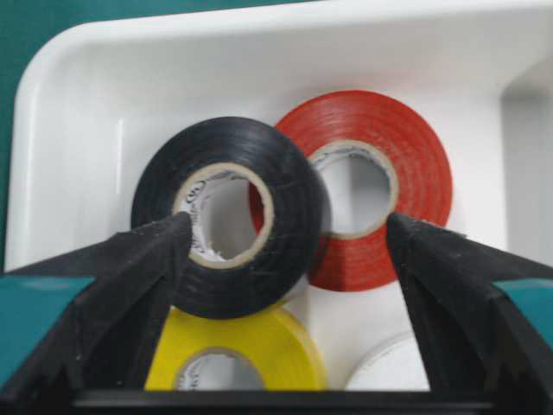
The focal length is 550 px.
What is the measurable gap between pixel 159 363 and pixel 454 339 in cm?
11.8

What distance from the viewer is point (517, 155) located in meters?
0.21

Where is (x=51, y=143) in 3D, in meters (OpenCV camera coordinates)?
(-0.088, -0.019, 0.227)

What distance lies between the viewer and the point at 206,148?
0.636 ft

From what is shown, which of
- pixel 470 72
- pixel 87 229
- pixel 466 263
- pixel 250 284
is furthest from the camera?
pixel 87 229

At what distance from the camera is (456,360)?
12.5 cm

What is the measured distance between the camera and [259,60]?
216mm

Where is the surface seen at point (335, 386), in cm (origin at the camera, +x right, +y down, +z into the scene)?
(2.6, 7.4, 21.0)

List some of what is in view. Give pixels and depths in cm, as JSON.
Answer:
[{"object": "red tape", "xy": [379, 173], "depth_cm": 22.0}, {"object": "white case", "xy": [78, 111], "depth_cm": 23.8}, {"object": "black tape", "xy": [228, 216], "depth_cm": 23.4}]

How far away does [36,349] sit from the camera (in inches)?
3.50

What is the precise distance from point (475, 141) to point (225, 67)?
0.333 feet

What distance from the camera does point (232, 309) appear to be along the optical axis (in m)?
0.18

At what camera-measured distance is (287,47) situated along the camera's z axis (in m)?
0.21

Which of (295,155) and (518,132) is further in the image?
(518,132)

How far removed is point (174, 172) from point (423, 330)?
0.10 metres

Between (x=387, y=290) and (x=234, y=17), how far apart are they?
0.12m

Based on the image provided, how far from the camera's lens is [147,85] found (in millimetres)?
237

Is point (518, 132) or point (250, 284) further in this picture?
point (518, 132)
